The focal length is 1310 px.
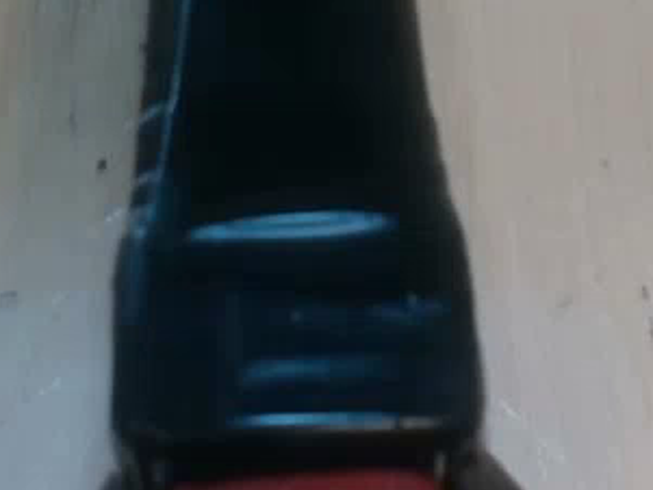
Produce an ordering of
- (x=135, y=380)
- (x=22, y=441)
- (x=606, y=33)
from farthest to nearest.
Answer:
(x=606, y=33), (x=22, y=441), (x=135, y=380)

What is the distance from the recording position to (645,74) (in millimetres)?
219

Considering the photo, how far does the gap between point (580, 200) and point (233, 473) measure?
0.425 ft

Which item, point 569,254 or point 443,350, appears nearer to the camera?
point 443,350

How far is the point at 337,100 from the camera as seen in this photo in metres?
0.105

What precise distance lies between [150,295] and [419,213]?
0.022 m

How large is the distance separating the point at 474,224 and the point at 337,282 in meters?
0.114

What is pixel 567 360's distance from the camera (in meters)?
0.202

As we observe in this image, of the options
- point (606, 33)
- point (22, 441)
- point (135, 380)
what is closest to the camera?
point (135, 380)

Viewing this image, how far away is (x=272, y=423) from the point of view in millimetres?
92

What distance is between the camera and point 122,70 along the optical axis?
213 mm

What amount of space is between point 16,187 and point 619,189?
0.095 m

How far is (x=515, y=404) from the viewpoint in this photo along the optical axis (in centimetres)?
19.9

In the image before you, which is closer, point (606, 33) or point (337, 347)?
point (337, 347)

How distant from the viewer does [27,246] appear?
0.665ft

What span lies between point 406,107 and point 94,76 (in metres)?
0.116

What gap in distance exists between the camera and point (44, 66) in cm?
21.3

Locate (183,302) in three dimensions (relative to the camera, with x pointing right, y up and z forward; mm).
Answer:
(-10, -4, 95)

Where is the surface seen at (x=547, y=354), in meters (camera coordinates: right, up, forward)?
(0.033, -0.017, 0.202)

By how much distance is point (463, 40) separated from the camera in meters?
0.219

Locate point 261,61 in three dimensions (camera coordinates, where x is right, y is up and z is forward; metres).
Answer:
(-0.005, 0.015, 0.106)

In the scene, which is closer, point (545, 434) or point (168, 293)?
point (168, 293)
